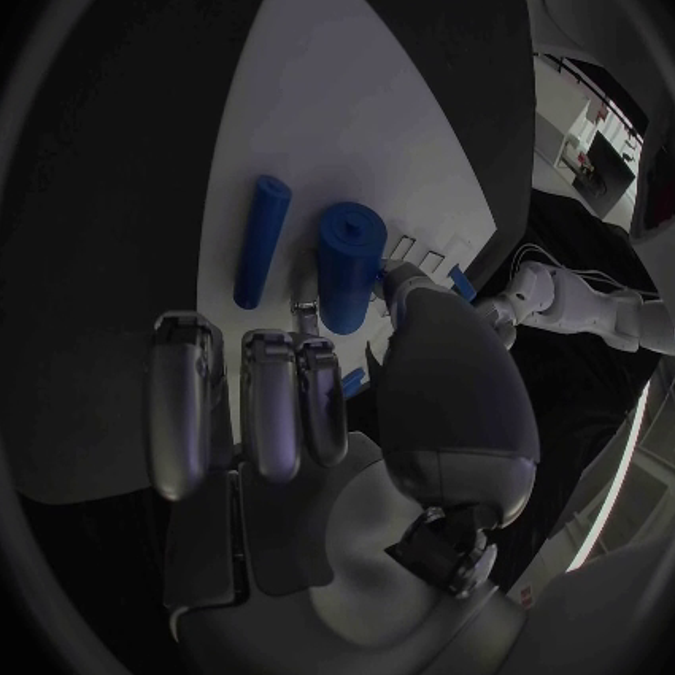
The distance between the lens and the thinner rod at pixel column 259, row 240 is 8 centimeters.
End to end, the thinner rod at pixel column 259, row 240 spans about 5 centimeters.
